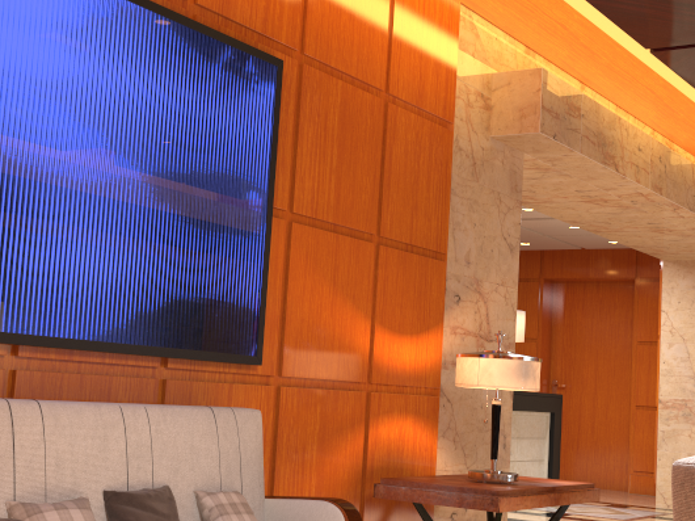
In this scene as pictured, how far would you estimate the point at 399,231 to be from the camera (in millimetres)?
6507

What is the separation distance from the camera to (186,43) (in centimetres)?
499

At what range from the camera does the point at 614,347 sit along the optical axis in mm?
15048

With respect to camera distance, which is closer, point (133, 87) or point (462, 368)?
point (133, 87)

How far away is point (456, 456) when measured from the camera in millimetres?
7123

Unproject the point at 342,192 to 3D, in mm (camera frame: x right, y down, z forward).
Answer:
(-23, -355, 6049)

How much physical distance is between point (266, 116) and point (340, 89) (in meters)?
0.72

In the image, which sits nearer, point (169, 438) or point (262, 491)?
point (169, 438)

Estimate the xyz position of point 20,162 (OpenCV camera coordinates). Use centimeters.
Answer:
(-119, -36, 424)

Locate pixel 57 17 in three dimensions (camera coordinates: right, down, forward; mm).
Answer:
(-1093, -914, 4391)

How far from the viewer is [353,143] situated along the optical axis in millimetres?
6137

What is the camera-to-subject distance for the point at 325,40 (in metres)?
5.94

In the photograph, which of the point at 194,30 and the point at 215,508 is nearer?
the point at 215,508

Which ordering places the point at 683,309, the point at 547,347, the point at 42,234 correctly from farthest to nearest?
the point at 547,347 → the point at 683,309 → the point at 42,234

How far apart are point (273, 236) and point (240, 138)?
537 millimetres

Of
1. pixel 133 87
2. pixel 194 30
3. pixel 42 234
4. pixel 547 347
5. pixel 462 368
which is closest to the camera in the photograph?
pixel 42 234

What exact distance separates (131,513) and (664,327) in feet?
32.2

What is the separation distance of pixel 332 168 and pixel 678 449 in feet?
26.7

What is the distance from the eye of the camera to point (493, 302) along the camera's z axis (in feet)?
24.8

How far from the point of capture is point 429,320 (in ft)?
22.2

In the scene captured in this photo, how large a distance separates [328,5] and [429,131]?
116 cm

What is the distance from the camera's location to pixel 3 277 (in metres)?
4.17

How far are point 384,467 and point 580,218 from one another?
4875 mm
